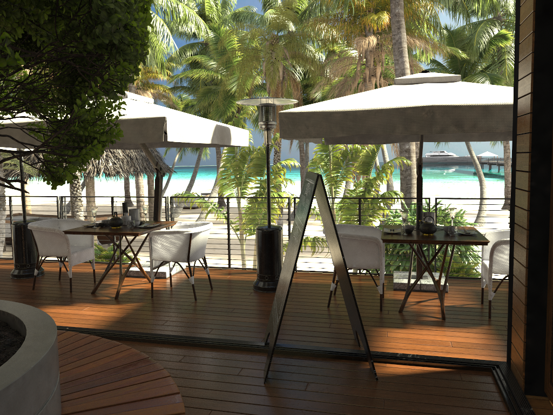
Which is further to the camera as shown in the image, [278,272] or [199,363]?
[278,272]

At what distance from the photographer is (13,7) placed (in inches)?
57.6

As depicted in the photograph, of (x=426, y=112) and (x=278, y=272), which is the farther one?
(x=278, y=272)

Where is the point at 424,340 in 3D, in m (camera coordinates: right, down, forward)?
(1.21, 1.16, 3.91)

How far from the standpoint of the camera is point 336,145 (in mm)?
12244

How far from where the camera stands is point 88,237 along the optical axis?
590 cm

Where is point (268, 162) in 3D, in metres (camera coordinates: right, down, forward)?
(-0.09, -0.41, 5.42)

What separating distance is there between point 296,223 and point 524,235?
1.53m

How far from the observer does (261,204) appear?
34.0 ft

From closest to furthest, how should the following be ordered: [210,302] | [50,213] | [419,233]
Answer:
[419,233] < [210,302] < [50,213]

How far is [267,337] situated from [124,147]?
13.7 ft

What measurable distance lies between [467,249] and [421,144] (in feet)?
18.7

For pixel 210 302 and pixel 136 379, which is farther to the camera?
pixel 210 302

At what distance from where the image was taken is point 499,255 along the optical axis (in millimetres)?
4341

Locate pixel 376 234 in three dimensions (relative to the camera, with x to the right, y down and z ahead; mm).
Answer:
(1064, 381, 5087)

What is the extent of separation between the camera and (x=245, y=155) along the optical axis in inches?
461

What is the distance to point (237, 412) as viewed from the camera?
285 centimetres

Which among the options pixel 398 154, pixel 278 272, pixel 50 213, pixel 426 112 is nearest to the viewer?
pixel 426 112

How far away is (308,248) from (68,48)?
17.1 metres

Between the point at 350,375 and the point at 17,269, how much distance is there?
4849 millimetres

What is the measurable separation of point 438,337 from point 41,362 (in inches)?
127

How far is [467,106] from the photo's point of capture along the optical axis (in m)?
3.51

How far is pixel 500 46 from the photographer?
30.7 m
